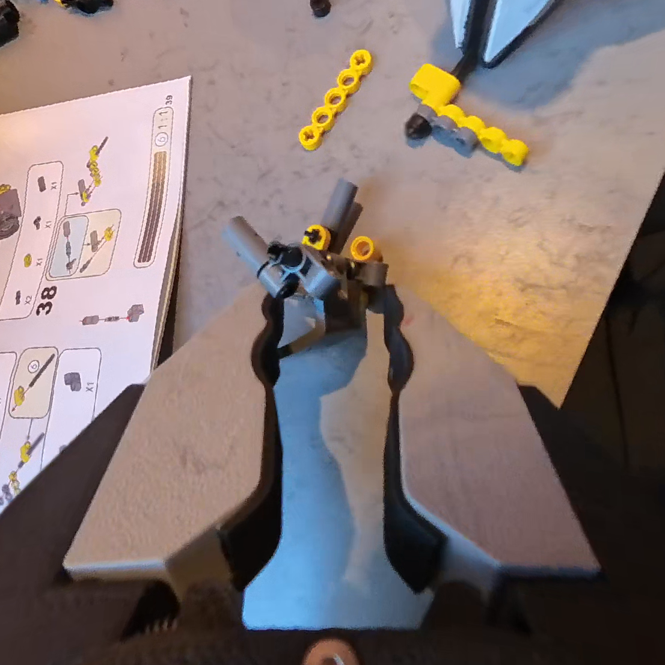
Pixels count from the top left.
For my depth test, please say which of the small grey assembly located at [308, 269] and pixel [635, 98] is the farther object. Pixel [635, 98].
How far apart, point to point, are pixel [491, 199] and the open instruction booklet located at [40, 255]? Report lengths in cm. Roughly 17.7 centimeters.
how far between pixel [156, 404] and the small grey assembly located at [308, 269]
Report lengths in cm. Roughly 4.9 centimeters.
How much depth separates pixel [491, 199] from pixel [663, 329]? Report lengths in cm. Roughly 9.3 centimeters.
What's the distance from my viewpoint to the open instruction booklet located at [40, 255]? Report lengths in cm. Roughly 19.9 centimeters.
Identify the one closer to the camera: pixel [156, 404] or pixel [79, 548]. Pixel [79, 548].
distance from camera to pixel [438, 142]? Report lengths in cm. Roughly 16.3 centimeters.
